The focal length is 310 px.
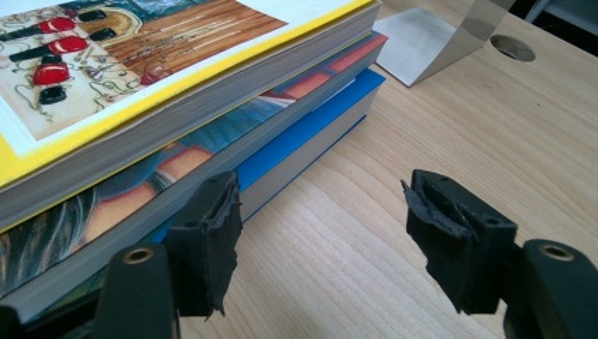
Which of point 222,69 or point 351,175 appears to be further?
point 351,175

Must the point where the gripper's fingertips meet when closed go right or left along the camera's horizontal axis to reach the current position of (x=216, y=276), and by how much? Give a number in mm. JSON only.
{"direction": "left", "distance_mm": 28}

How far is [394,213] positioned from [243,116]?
104 millimetres

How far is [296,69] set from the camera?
152 millimetres

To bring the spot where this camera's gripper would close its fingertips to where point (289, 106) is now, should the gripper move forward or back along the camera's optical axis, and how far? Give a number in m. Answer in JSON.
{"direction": "forward", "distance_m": 0.030}

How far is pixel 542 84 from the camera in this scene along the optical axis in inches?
11.55

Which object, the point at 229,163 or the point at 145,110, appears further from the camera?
the point at 229,163

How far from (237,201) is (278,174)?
0.204 feet

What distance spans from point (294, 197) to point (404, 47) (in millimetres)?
199

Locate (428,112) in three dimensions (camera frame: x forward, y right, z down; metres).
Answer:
(0.239, 0.101, -0.045)

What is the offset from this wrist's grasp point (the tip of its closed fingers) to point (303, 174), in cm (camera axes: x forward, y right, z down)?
(7.3, -0.6, -0.4)

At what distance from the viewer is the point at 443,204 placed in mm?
83

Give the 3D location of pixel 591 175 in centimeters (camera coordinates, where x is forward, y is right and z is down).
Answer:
(22.6, 21.7, 0.5)

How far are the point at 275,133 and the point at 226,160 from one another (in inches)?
1.23

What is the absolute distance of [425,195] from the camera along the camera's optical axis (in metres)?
0.092

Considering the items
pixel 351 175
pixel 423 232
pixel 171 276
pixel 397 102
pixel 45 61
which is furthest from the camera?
pixel 397 102

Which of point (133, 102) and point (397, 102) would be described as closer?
point (133, 102)

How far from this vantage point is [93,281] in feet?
0.323

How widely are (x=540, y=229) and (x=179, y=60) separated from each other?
225mm

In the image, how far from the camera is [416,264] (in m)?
0.163

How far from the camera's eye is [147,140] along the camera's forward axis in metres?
0.110

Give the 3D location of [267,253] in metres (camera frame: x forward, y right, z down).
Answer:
(0.153, -0.016, 0.042)

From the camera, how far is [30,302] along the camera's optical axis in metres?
0.090

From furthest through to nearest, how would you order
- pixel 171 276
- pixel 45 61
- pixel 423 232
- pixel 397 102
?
pixel 397 102
pixel 45 61
pixel 423 232
pixel 171 276

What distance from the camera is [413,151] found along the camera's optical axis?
0.211 meters

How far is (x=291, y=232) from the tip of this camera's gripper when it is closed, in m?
0.058

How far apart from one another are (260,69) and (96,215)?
3.26 inches
